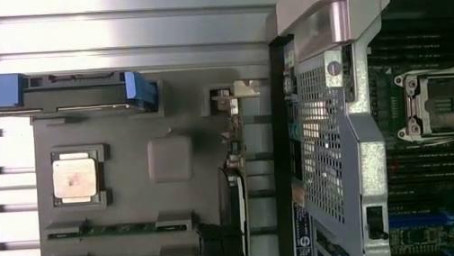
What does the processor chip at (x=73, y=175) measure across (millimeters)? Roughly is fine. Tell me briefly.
About 43 mm, judging by the image.
